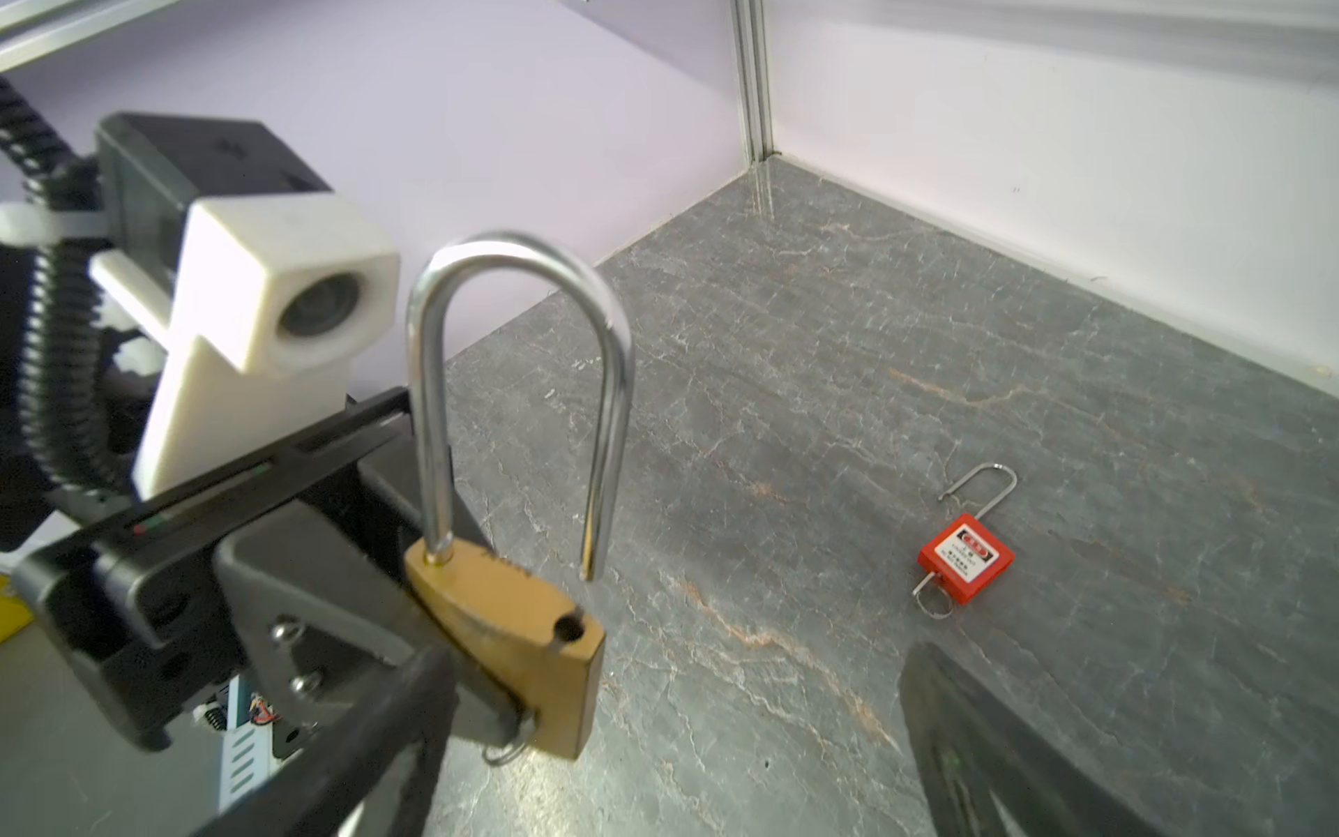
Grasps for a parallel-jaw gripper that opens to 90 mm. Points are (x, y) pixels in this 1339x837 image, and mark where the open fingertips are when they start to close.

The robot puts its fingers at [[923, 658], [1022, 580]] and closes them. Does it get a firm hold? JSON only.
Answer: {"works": false, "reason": "slips"}

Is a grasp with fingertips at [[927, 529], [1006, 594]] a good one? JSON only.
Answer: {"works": true}

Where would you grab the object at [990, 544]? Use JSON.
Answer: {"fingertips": [[935, 522], [1012, 593]]}

